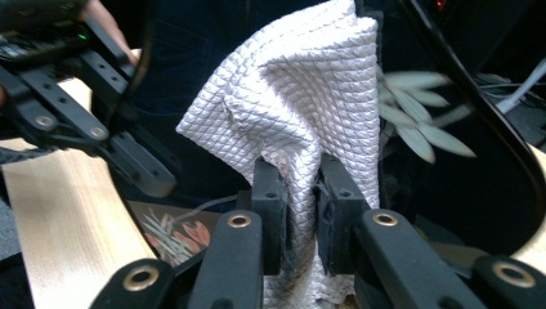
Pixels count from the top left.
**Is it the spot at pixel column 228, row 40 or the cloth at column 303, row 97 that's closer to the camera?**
cloth at column 303, row 97

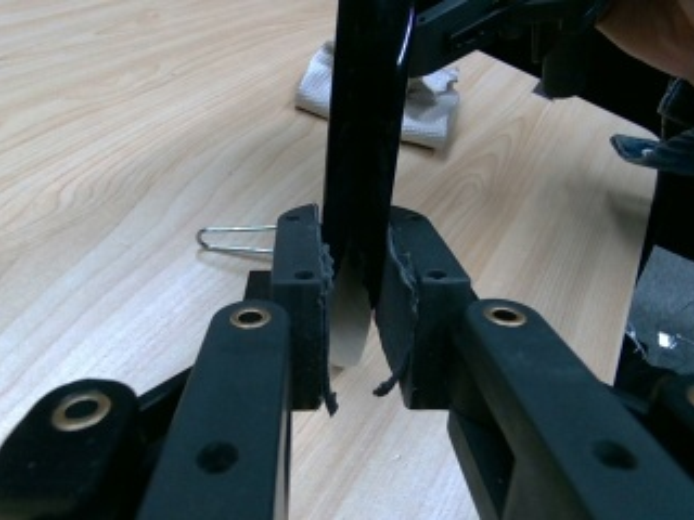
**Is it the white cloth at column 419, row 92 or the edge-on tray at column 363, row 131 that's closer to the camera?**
edge-on tray

